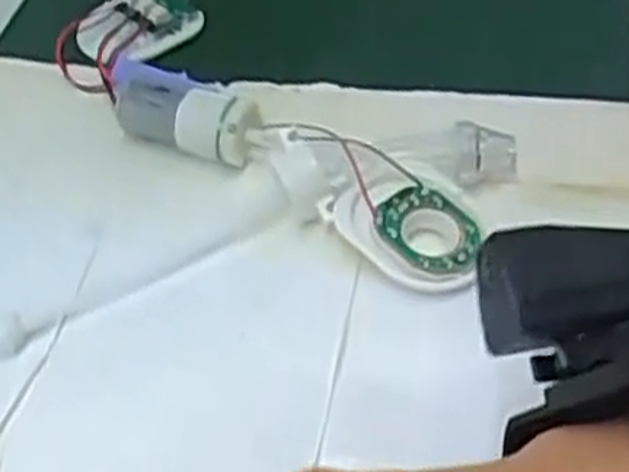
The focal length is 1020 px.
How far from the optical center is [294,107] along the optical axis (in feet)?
1.422

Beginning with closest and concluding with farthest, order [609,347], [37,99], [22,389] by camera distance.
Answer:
[609,347] → [22,389] → [37,99]

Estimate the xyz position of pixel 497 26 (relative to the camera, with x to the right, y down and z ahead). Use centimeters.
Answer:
(9.8, -11.2, 55.0)

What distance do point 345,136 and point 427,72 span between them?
0.667 ft

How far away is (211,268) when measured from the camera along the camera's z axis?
373 millimetres

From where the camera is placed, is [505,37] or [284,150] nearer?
[284,150]

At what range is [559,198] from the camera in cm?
39.8

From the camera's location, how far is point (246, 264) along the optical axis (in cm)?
37.0

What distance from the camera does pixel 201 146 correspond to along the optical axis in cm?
41.2

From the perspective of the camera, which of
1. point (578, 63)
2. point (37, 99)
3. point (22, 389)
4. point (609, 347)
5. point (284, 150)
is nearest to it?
point (609, 347)

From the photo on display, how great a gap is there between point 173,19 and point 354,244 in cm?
17.5

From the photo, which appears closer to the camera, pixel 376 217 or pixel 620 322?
pixel 620 322

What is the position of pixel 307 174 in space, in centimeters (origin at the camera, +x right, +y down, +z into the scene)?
(-0.3, -2.3, 38.3)

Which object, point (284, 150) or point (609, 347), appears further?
point (284, 150)

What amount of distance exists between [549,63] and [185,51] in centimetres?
20.1

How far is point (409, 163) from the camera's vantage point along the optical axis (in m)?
0.397

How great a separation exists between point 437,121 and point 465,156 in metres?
0.024

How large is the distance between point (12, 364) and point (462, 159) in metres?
0.184

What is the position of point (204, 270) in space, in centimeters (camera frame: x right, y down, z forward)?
(-4.0, 1.3, 37.3)

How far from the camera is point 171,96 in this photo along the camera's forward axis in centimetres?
41.6

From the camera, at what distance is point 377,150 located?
15.53 inches

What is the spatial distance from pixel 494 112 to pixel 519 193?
1.59 inches

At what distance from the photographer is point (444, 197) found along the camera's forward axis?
0.391 m
